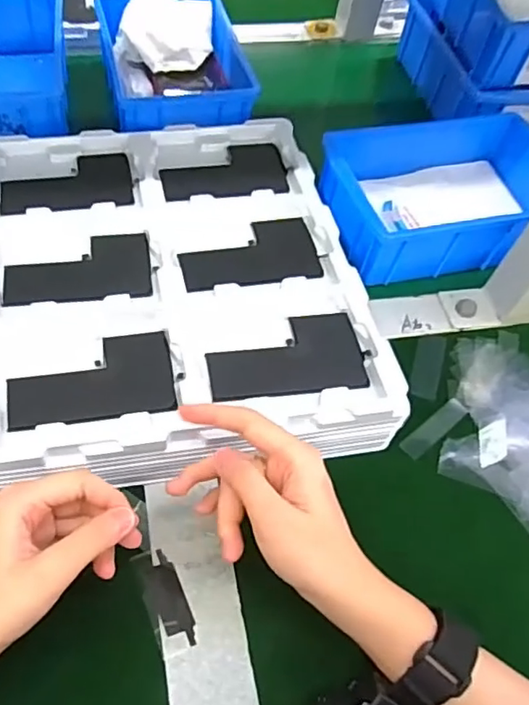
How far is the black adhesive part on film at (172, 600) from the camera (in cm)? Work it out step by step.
Edge pixels: (158, 555), (193, 645)
Physical size ≈ 5.9 cm
Apparent size = sqrt((193 - 158)^2 + (645 - 555)^2) = 97 px
Focal length ≈ 570 px
Distance = focal length * physical size / apparent size = 570 * 5.9 / 97 = 34.7 cm
